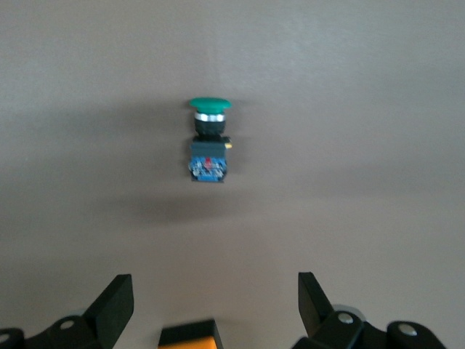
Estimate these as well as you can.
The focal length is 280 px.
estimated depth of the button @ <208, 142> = 26.2 centimetres.
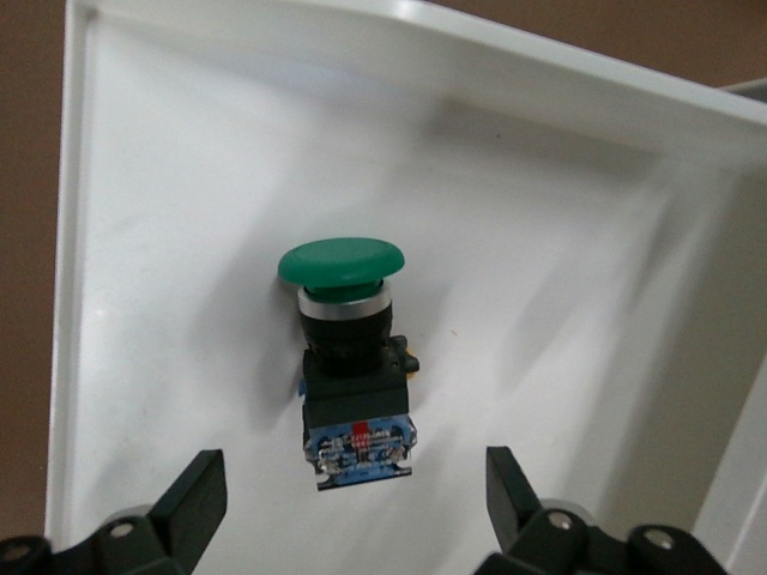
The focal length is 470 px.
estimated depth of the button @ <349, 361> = 16.7 centimetres.
